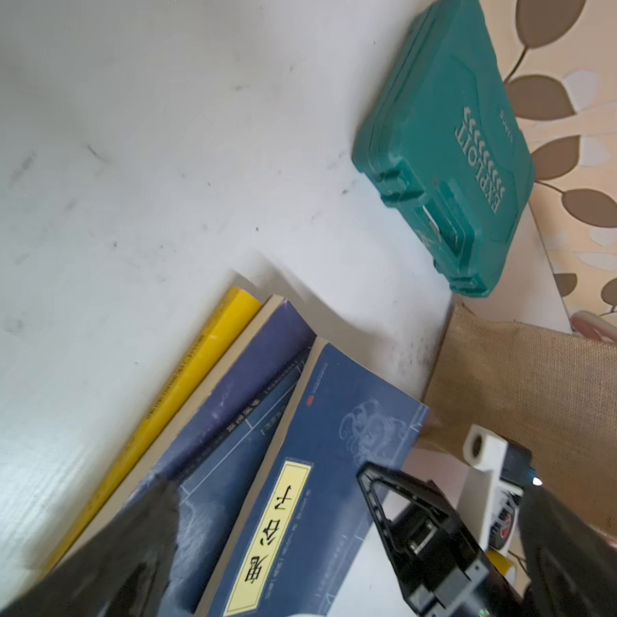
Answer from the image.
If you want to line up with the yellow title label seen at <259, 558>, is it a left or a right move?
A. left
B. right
A
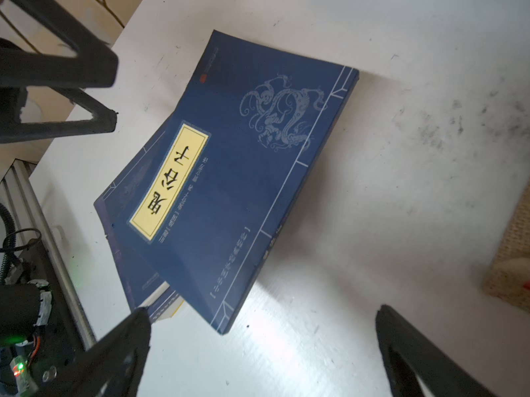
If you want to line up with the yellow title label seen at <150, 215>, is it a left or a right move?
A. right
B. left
B
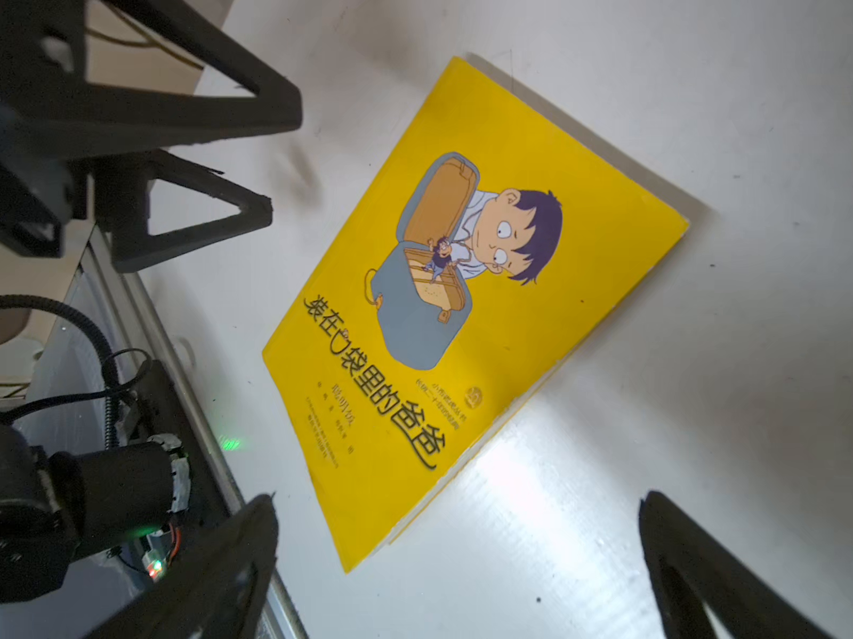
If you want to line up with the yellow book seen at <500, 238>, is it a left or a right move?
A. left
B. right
B
